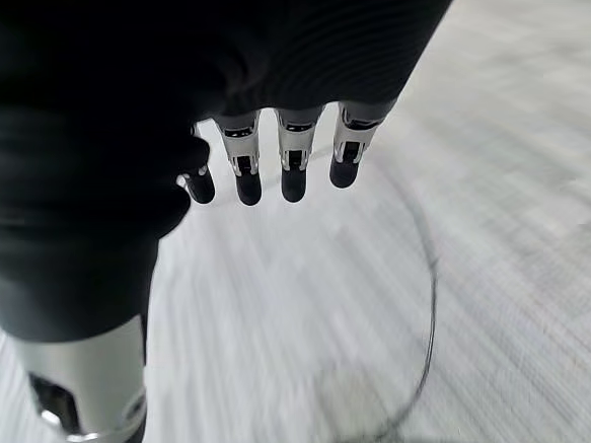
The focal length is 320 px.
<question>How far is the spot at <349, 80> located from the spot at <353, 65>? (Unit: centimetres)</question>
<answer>0.5</answer>
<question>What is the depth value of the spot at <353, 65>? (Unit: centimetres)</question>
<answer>8.1</answer>
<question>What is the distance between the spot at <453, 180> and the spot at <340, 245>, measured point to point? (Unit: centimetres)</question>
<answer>28.9</answer>
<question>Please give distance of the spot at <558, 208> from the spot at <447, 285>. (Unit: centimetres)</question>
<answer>25.6</answer>
